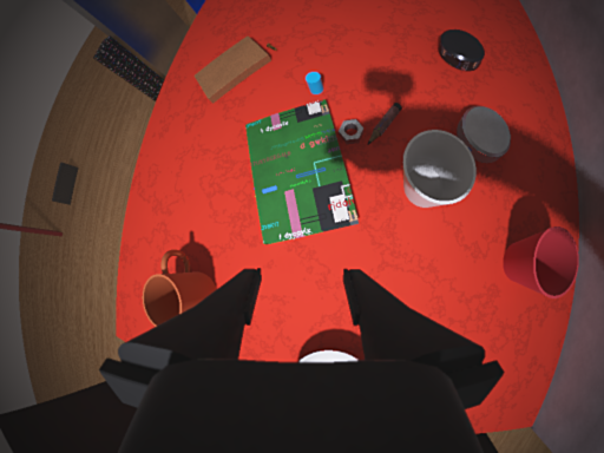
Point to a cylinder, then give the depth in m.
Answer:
(314, 83), 0.362 m

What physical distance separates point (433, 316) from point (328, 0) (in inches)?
25.44

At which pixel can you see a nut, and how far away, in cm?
[348,126], 36.5 cm

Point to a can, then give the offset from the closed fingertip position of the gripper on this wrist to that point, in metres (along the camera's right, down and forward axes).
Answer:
(484, 133), offset (0.259, -0.154, 0.171)

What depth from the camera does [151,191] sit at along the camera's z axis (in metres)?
0.46

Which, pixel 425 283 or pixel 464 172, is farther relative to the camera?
pixel 425 283

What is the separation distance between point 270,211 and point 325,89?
22.6 cm

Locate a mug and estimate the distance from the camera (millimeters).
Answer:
[165,295], 370 millimeters

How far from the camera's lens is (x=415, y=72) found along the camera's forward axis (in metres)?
0.36

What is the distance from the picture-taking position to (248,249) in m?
0.39

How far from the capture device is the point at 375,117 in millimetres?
365

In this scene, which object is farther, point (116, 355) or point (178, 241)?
point (116, 355)

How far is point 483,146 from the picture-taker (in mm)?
288

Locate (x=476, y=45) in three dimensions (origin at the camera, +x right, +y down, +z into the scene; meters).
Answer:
(0.303, -0.315, 0.299)

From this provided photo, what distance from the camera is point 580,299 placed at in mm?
234

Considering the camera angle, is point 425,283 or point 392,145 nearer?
point 425,283

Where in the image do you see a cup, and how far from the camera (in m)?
(438, 169), 0.321 m

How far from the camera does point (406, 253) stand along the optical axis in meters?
0.33

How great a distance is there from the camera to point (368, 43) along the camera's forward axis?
1.255ft

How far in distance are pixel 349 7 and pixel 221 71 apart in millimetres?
304

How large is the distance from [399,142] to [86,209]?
2373 mm

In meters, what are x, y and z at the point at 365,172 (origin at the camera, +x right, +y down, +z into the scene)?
(0.091, -0.077, 0.360)

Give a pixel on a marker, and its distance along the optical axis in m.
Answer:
[385,122], 0.346 m
